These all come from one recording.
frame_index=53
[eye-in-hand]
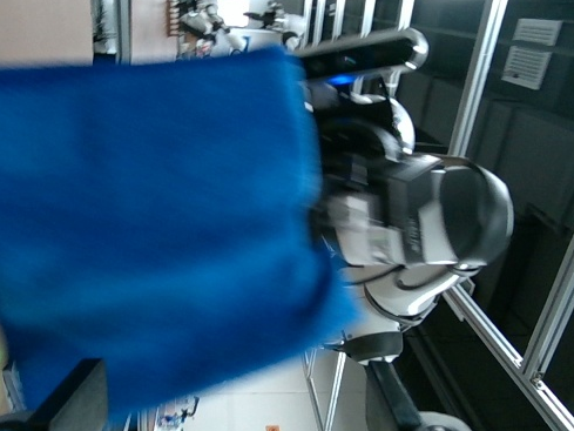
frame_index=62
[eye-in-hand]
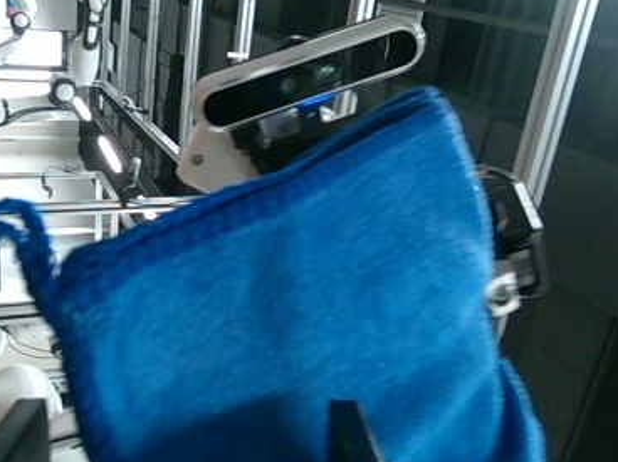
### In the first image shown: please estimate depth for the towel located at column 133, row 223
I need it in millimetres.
158

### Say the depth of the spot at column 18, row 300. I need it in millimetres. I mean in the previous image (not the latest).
149

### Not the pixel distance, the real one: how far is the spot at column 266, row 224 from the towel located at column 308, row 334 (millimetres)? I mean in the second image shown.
28

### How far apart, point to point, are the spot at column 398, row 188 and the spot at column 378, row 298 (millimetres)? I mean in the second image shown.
28

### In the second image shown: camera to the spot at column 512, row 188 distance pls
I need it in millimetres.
282

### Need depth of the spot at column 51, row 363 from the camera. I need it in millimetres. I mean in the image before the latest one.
157

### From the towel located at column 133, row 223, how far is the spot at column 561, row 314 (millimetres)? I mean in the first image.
1187

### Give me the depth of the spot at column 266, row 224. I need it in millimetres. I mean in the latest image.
148

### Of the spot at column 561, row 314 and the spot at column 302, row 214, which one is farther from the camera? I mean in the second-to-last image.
spot at column 561, row 314

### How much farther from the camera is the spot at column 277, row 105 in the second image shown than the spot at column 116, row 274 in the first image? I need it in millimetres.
185

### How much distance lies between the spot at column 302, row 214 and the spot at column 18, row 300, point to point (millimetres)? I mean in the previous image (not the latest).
108

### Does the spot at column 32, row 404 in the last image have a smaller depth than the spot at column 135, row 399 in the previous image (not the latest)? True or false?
true

